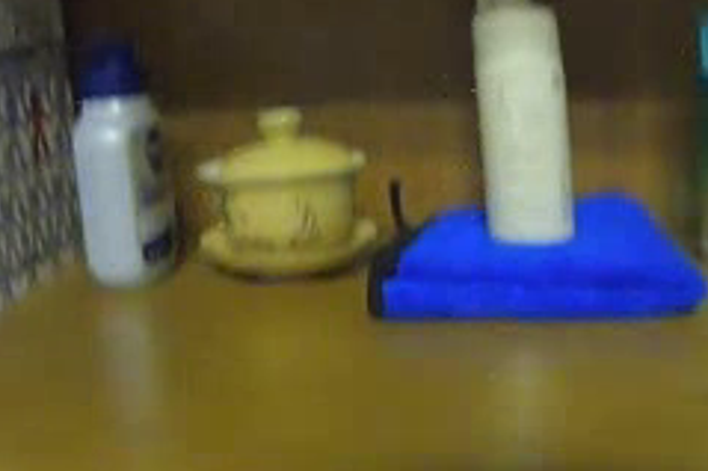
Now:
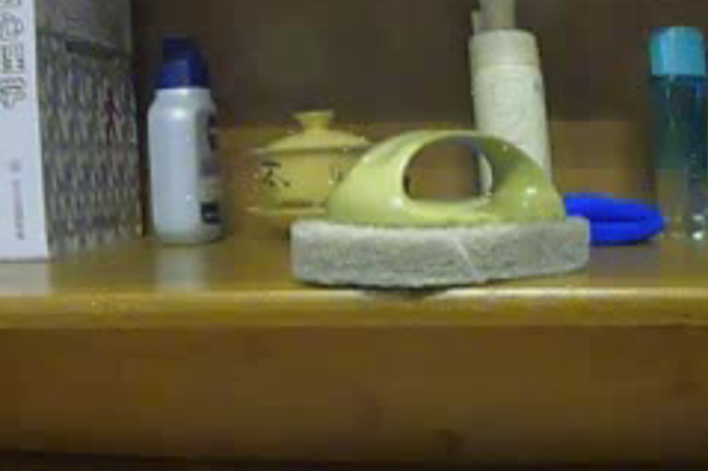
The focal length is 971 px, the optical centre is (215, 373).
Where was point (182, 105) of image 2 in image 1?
[113, 123]
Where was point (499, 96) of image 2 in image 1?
[508, 93]
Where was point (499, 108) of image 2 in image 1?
[507, 109]
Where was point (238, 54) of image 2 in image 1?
[189, 33]
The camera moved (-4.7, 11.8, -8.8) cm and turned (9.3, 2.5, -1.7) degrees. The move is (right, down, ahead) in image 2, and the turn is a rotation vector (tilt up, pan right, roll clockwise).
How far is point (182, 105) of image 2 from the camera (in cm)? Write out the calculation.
Same point in image 1: (113, 123)
Lens distortion: too large to triangulate
Estimated depth ≈ 55.0 cm
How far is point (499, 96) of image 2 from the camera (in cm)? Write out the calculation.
Same point in image 1: (508, 93)
Lens distortion: too large to triangulate
Estimated depth ≈ 55.7 cm
